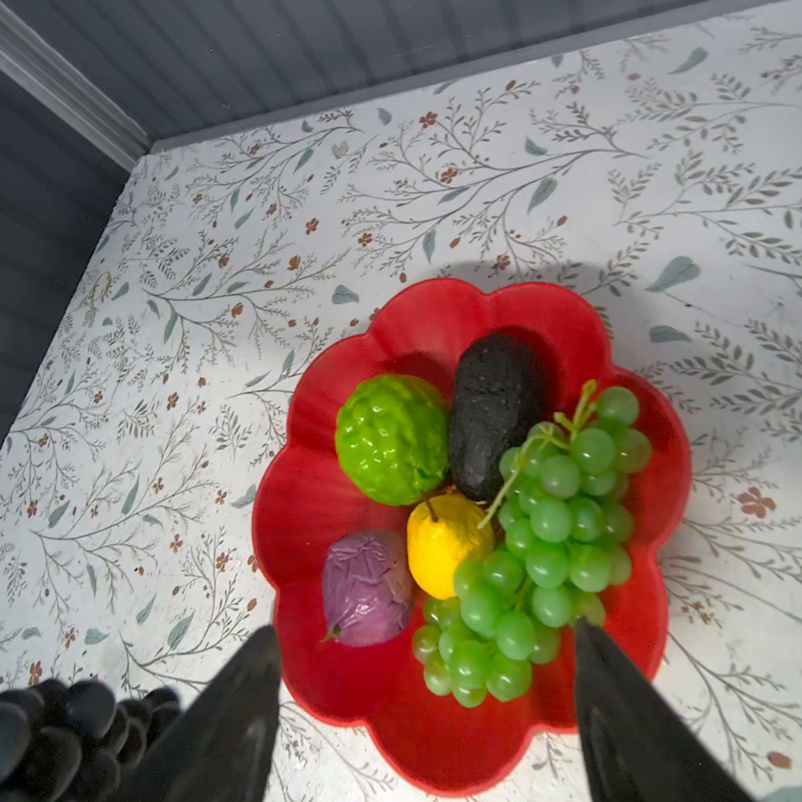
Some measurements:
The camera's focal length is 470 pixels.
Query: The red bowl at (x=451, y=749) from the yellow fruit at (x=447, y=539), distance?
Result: About 8.9cm.
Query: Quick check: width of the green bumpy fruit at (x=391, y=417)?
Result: Around 6.5cm, I'd say.
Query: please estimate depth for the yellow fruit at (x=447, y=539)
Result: The depth is 24.0cm.
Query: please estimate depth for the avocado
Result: Around 25.9cm.
